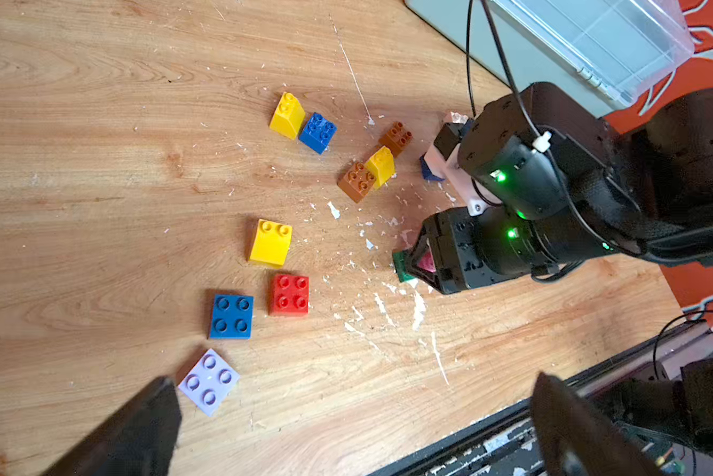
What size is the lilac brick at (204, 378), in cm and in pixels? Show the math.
Physical size ≈ 3.3 cm
Endpoints: (192, 368), (226, 396)
Apparent size = √((226 − 192)² + (396 − 368)²) = 44 px
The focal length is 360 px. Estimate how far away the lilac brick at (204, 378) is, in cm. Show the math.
Depth = focal length × physical size ÷ apparent size = 360 × 3.3 ÷ 44 = 27.0 cm
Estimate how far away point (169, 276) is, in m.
0.303
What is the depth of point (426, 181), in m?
0.474
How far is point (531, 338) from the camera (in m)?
0.445
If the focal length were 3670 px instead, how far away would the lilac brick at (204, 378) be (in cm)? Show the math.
Depth = focal length × physical size ÷ apparent size = 3670 × 3.3 ÷ 44 = 275.2 cm
